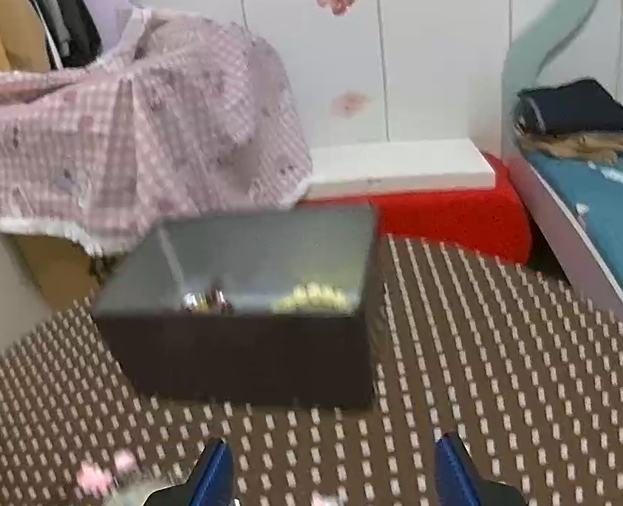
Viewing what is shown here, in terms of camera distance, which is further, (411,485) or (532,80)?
(532,80)

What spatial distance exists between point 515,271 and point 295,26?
4.096ft

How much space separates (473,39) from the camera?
1263 mm

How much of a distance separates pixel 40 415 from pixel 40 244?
2.535ft

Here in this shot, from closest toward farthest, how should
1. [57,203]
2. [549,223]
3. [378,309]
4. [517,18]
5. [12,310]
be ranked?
1. [378,309]
2. [57,203]
3. [12,310]
4. [549,223]
5. [517,18]

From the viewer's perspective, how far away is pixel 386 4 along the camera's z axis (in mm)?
1239

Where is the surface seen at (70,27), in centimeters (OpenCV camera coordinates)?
(-69.2, -69.3, 109.0)

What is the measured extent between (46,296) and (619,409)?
1.130 m

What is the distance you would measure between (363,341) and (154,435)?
0.129 meters

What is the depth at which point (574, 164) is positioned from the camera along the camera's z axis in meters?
1.092

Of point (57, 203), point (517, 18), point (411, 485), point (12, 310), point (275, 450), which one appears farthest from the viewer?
point (517, 18)

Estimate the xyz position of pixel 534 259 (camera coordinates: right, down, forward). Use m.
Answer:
(0.715, -0.001, 1.355)

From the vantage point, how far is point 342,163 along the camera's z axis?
135.0 centimetres

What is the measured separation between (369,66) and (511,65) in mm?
449

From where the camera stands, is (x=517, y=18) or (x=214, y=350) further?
(x=517, y=18)

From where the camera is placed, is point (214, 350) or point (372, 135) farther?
point (372, 135)

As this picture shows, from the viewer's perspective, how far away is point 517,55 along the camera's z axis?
124.2 cm

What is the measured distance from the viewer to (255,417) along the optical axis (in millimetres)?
228

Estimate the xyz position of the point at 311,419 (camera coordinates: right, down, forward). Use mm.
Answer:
(0, 84, 221)

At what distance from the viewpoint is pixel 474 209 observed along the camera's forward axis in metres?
1.195

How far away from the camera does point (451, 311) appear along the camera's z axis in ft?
0.899

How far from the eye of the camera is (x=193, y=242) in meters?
0.294

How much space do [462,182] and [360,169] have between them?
0.286 metres
